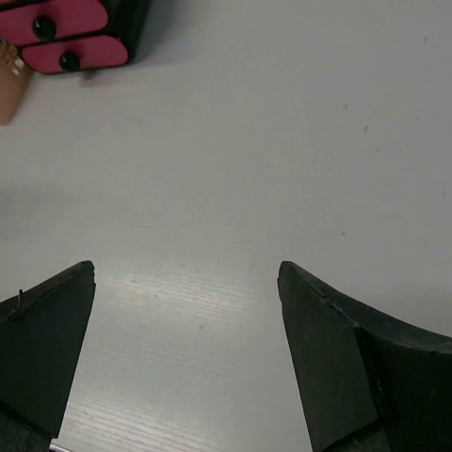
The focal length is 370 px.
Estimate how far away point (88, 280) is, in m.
0.145
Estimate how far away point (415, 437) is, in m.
0.060
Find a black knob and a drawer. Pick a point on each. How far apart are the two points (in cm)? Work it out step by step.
Black knob: pixel (44, 27), depth ≈ 47.8 cm
Drawer: pixel (103, 51), depth ≈ 51.9 cm
Offset across the image ≈ 6.8 cm
Depth offset = 51.9 - 47.8 = 4.1 cm
Straight-line distance = sqrt(offset across the image^2 + depth offset^2) = sqrt(6.8^2 + 4.1^2) = 7.9 cm
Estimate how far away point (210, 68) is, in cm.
49.1
